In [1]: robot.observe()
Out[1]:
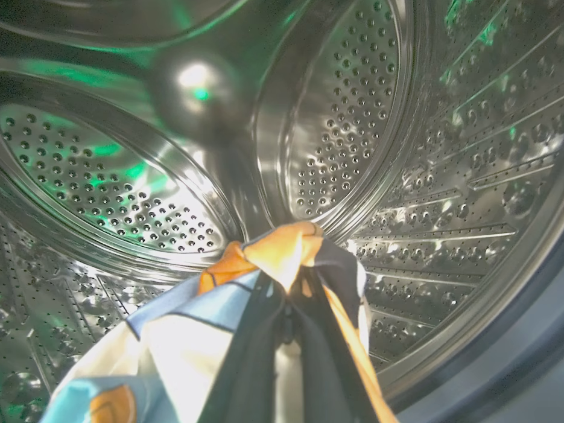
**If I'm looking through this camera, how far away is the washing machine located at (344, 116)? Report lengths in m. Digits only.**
0.34

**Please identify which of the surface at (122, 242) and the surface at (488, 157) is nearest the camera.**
surface at (488, 157)

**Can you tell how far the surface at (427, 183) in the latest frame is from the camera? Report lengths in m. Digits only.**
0.32

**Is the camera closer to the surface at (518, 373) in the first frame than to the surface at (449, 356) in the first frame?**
Yes.

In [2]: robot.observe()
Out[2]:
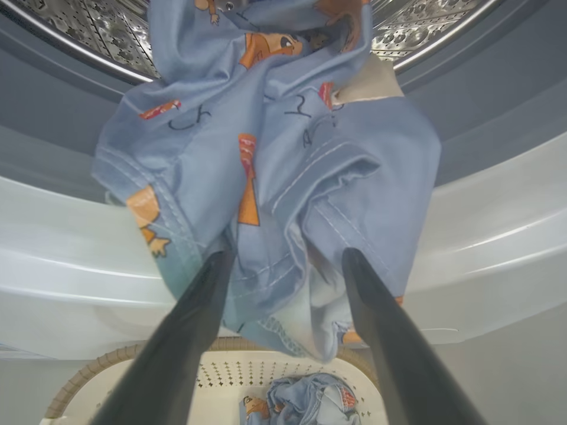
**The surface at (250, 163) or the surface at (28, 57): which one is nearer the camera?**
surface at (250, 163)

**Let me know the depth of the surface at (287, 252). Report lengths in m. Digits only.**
0.10

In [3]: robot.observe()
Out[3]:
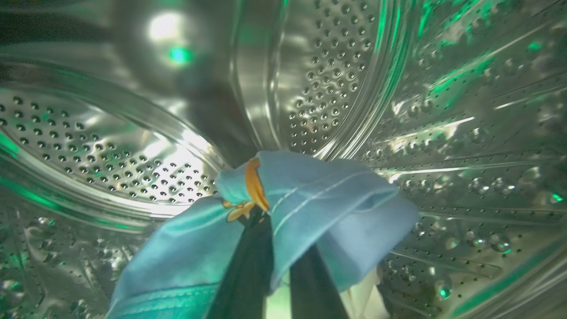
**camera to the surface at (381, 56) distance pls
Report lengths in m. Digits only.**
0.26

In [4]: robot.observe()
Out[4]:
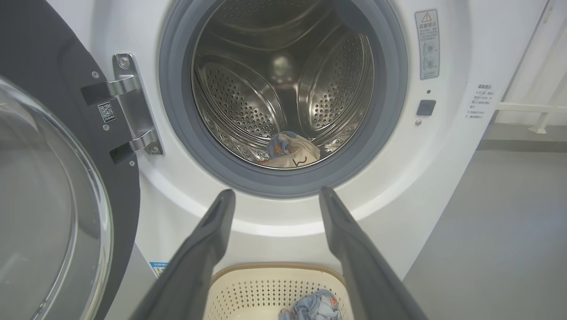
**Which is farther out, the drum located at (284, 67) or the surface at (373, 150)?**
drum located at (284, 67)

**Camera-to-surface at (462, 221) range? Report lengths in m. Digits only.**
0.72

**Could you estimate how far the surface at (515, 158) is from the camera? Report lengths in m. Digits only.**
1.09

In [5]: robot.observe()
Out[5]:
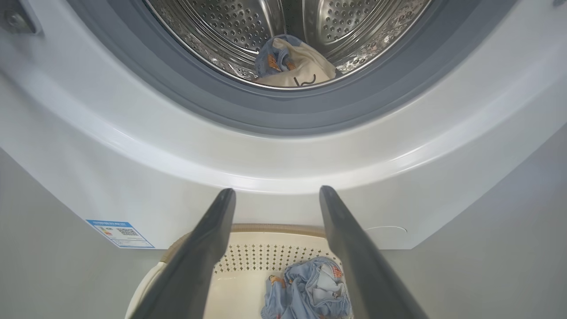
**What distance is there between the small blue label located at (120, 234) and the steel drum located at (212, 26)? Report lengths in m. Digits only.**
0.44

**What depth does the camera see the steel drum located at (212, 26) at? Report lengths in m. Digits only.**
0.47

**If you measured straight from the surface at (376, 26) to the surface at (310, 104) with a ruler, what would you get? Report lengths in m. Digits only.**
0.36

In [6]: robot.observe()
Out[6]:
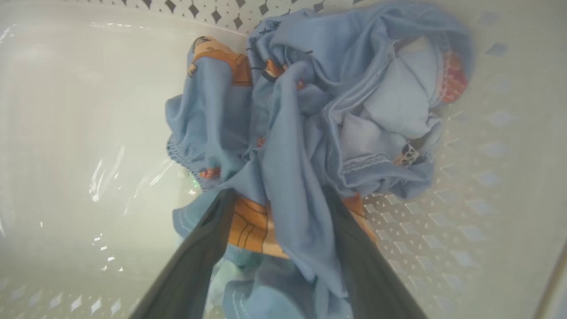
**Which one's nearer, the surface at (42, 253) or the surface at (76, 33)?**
surface at (76, 33)

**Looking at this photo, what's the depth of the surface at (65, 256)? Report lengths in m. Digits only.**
0.14

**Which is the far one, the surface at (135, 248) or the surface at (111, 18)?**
surface at (135, 248)

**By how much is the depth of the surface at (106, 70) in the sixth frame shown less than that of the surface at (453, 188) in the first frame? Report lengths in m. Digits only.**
0.16

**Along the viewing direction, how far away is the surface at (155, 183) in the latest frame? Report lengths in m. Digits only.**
0.15

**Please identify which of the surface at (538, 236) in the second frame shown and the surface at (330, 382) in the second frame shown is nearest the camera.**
surface at (538, 236) in the second frame shown

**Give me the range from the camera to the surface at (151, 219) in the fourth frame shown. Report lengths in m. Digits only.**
0.38

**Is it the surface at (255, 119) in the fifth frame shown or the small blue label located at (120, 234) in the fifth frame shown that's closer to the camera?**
surface at (255, 119) in the fifth frame shown

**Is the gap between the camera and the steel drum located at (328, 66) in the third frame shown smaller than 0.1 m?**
No.

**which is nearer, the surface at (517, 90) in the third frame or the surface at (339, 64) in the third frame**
surface at (517, 90) in the third frame

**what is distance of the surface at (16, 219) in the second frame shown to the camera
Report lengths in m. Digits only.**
0.14

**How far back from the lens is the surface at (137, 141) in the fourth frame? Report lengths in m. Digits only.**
0.29

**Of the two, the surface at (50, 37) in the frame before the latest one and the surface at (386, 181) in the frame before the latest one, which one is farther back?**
surface at (386, 181) in the frame before the latest one

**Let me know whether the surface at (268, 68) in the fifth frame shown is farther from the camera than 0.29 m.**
Yes.

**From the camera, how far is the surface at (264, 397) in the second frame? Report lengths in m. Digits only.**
0.33

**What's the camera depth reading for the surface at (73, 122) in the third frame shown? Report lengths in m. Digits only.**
0.23

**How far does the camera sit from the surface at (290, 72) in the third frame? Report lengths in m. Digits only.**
0.25

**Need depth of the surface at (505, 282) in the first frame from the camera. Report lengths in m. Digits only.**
0.14

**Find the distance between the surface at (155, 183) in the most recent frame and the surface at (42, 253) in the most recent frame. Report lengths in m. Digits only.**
0.09

